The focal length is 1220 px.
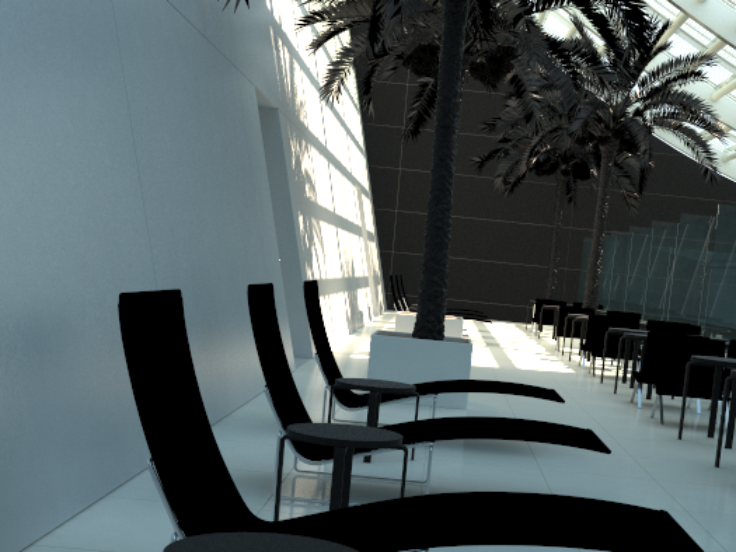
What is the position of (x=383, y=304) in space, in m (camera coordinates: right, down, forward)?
(0.46, 0.85, 35.55)

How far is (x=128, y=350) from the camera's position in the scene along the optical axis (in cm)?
403

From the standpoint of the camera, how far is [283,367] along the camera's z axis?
288 inches

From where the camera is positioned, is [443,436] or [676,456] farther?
[676,456]

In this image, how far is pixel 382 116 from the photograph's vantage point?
37.2 metres

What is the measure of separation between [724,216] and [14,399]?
13.7m

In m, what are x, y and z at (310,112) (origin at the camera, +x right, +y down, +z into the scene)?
(-0.93, -2.67, 20.94)

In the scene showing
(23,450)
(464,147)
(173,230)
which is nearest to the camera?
(23,450)

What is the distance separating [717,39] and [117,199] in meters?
21.9

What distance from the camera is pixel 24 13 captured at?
20.9ft

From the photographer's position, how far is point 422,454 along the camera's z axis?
28.6 feet

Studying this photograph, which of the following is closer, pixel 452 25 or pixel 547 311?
pixel 452 25

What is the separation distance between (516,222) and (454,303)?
305cm

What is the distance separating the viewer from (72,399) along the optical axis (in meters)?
6.09

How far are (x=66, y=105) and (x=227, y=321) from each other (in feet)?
13.1

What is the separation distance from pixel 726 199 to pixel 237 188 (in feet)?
89.3

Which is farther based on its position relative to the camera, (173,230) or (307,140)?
(307,140)

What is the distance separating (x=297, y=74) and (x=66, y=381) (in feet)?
46.3

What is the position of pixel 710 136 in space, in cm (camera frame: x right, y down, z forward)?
(947, -385, 3390)

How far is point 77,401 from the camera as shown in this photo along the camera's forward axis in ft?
20.3

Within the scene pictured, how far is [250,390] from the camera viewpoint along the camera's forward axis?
11.2 m

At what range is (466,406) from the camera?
1189 cm

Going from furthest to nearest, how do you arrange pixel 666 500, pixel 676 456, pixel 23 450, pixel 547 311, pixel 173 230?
1. pixel 547 311
2. pixel 676 456
3. pixel 173 230
4. pixel 666 500
5. pixel 23 450
